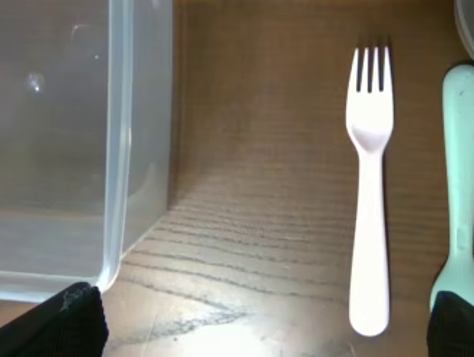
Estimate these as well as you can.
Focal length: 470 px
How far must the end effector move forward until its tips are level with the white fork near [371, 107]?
Around 17.3 cm
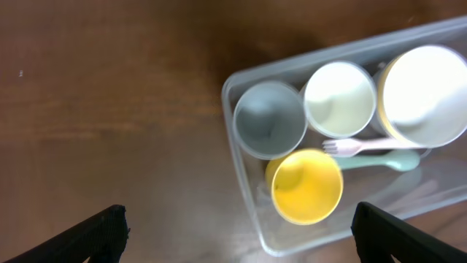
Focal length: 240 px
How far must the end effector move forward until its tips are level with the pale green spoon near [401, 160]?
Around 21.8 cm
